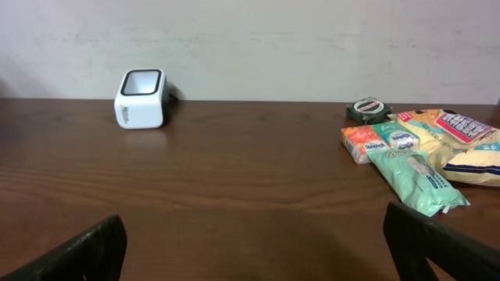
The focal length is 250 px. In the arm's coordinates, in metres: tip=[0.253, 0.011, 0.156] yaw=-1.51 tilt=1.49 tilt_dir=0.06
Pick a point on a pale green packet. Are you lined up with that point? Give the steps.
Pale green packet: at (426, 192)
Going straight down, the gripper lands: below the picture
Gap right in the picture ~ 0.214 m
Gap up in the picture ~ 0.166 m
Picture right, in the arm's axes = (cos(yaw), sin(yaw)) = (cos(-1.51), sin(-1.51)) = (0.061, -0.998)
Picture up, in the arm's axes = (-sin(yaw), cos(yaw)) = (0.998, 0.061)
Move = gap right * picture right + gap up * picture up = 0.214 * (0.061, -0.998) + 0.166 * (0.998, 0.061) = (0.179, -0.203) m
Target = tip + move = (0.253, 0.011) + (0.179, -0.203) = (0.432, -0.192) m
Length of the move = sqrt(0.179**2 + (-0.203)**2) = 0.271 m
Lined up (within 0.02 m)? 0.271 >= 0.02, so no
